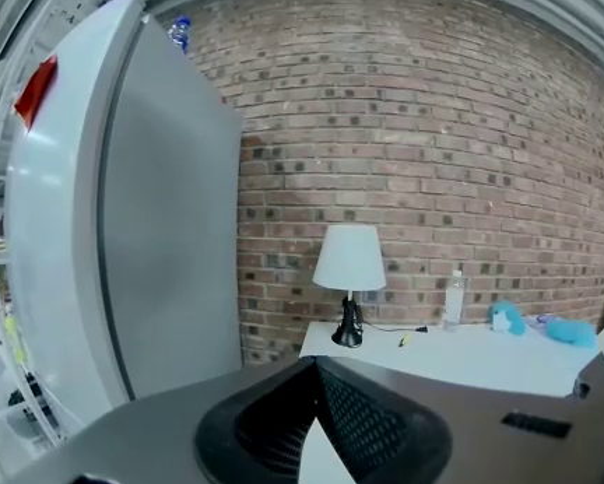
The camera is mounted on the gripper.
If I'm looking through this camera, how far away is the spot at column 269, row 319 (cm)?
80.8 cm
Guess how far the bottle at pixel column 455, row 295 is from the lens. In cm, please.
63.0 cm
